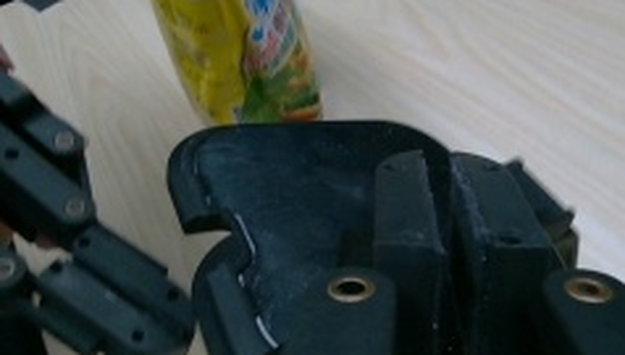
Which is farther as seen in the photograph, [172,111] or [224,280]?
[172,111]

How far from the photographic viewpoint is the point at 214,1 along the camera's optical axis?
0.21m

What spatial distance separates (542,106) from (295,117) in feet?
0.41

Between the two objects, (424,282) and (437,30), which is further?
(437,30)

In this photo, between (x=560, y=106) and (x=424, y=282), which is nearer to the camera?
(x=424, y=282)

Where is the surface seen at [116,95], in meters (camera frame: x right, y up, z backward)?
(-0.116, 0.049, -0.360)

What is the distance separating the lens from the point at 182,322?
0.15 metres

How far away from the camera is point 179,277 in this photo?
25.9 cm

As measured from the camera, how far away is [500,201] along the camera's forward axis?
0.272 ft

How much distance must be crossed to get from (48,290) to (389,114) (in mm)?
191

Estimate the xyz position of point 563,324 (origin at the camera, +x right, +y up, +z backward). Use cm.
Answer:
(2.8, -1.6, -6.1)

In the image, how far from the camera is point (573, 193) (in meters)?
0.24

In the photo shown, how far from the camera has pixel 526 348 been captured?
0.07 m

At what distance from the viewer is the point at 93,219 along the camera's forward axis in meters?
0.17

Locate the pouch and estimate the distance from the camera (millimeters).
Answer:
(229, 6), 215 millimeters

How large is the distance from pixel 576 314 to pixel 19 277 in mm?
134

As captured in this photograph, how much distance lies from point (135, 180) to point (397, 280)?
252mm

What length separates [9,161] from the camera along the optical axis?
0.535ft
